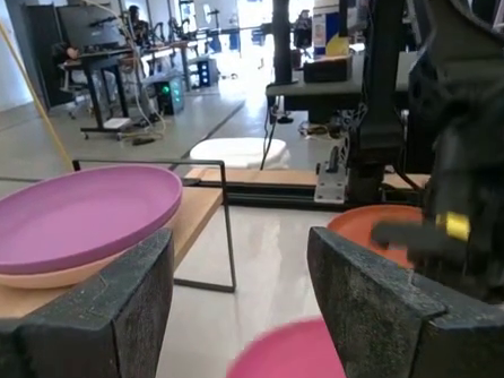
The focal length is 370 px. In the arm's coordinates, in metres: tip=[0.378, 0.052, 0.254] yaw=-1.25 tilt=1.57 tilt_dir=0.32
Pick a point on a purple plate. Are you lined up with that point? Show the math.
Purple plate: pixel (74, 217)
Spot straight below the gripper: below the picture
Error right in the picture ≈ -0.155 m
Error up in the picture ≈ 0.229 m
Picture right, in the arm's axes = (cos(yaw), sin(yaw)) = (cos(-1.25), sin(-1.25)) = (0.315, -0.949)
Picture up, in the arm's axes = (-sin(yaw), cos(yaw)) = (0.949, 0.315)
Move = error right × picture right + error up × picture up = -0.155 × (0.315, -0.949) + 0.229 × (0.949, 0.315) = (0.168, 0.219) m
Goal = tip + move = (0.378, 0.052) + (0.168, 0.219) = (0.546, 0.271) m
Length of the move = √(0.168² + 0.219²) = 0.276 m
Lined up (within 0.02 m)? 0.276 ≥ 0.02, so no
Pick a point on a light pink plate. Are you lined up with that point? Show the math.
Light pink plate: pixel (62, 275)
Spot straight below the gripper: below the picture
Error right in the picture ≈ -0.124 m
Error up in the picture ≈ 0.124 m
Picture right, in the arm's axes = (cos(yaw), sin(yaw)) = (cos(-1.25), sin(-1.25)) = (0.315, -0.949)
Picture up, in the arm's axes = (-sin(yaw), cos(yaw)) = (0.949, 0.315)
Move = error right × picture right + error up × picture up = -0.124 × (0.315, -0.949) + 0.124 × (0.949, 0.315) = (0.079, 0.157) m
Goal = tip + move = (0.378, 0.052) + (0.079, 0.157) = (0.457, 0.209) m
Length of the move = √(0.079² + 0.157²) = 0.176 m
Lined up (within 0.02 m)? 0.176 ≥ 0.02, so no
